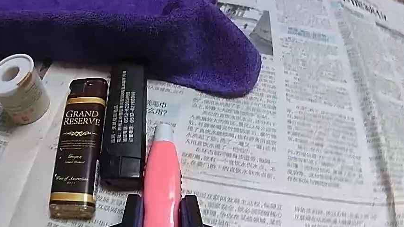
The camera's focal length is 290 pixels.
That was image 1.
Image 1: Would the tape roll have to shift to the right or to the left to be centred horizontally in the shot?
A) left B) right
B)
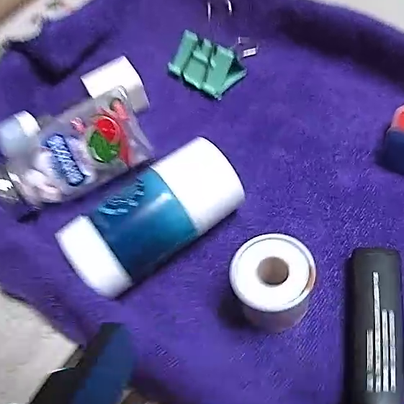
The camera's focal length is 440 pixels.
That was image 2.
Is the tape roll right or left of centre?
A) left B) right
B)
